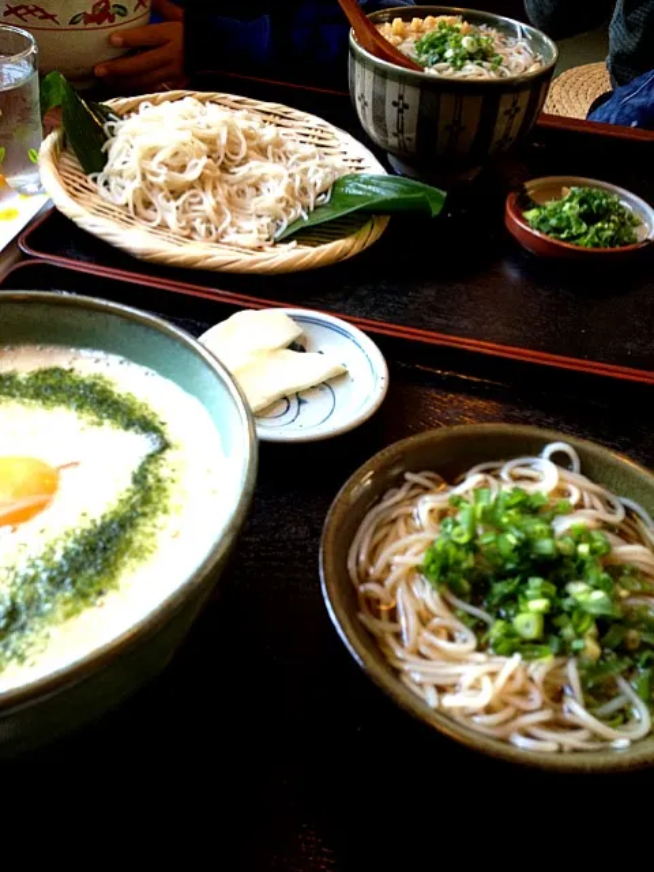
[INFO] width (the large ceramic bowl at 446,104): 12.7 cm
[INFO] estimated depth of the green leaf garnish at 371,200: 81.9 cm
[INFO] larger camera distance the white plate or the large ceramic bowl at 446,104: The large ceramic bowl
